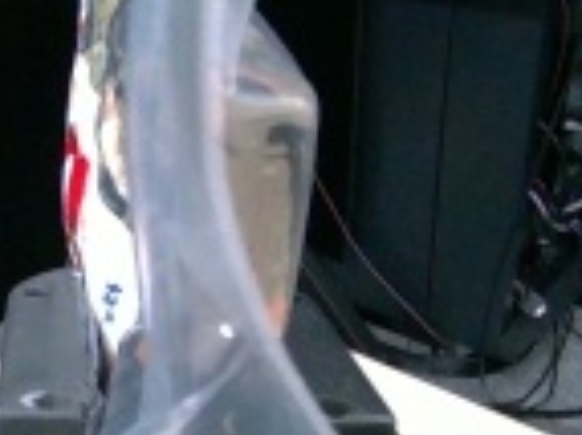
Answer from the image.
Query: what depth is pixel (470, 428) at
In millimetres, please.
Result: Depth: 484 millimetres.
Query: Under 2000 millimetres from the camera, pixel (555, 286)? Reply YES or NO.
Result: YES
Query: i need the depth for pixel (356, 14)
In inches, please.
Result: About 53.3 inches.
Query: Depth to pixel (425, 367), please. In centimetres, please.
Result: I'd estimate 155.3 centimetres.
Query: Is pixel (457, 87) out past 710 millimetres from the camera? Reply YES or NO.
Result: YES
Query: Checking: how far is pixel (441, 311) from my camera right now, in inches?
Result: Approximately 59.8 inches.
